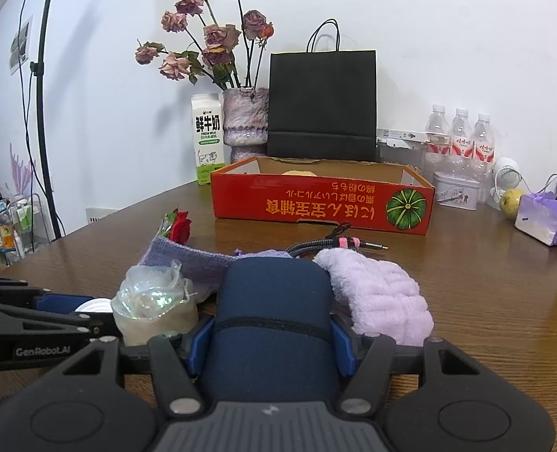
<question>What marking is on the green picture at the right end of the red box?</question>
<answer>It has dark stripes spreading out from its middle, like a watermelon.</answer>
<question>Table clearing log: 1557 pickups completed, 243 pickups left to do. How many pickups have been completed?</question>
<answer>1557 pickups</answer>
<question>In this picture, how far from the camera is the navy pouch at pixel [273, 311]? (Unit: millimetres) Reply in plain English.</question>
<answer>117 mm or so.</answer>
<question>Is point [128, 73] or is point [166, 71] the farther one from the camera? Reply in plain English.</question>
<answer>It would be point [128, 73].</answer>
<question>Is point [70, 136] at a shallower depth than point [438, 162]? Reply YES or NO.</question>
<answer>NO</answer>
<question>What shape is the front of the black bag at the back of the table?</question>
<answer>Rectangular</answer>
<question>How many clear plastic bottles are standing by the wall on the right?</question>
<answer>There are three clear plastic bottles.</answer>
